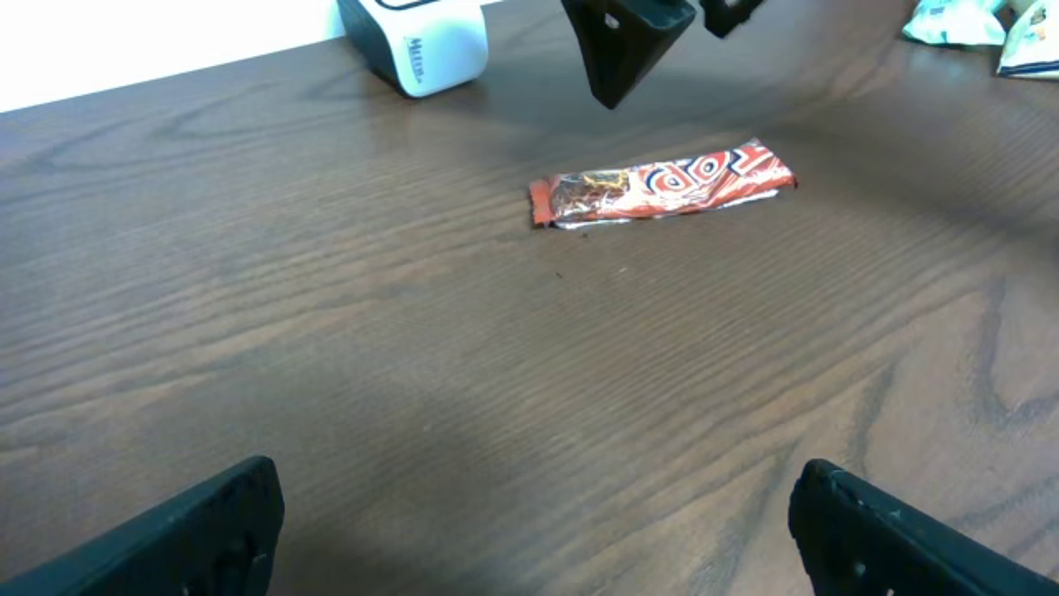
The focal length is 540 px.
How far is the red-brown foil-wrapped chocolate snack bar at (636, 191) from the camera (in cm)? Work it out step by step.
Physical size ≈ 17.0 cm
Edges: (533, 210), (782, 165)
Size in the image = √((782 − 533)² + (210 − 165)²) = 253 px
Distance = focal length × physical size ÷ size in the image = 540 × 17.0 ÷ 253 = 36.3 cm
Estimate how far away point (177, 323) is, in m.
0.282
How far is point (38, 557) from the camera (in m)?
0.204
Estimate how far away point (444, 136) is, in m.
0.407
